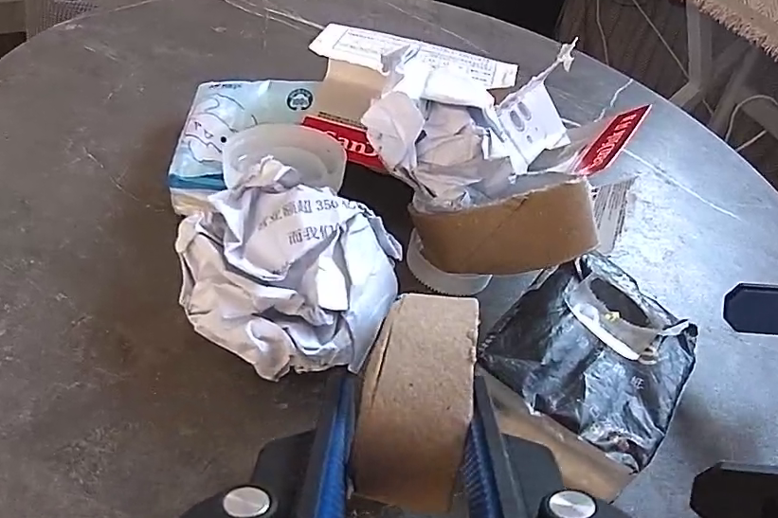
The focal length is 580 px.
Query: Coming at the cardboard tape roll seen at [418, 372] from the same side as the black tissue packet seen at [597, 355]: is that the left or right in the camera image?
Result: right
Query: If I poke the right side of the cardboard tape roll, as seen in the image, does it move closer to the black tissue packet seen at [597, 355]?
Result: no
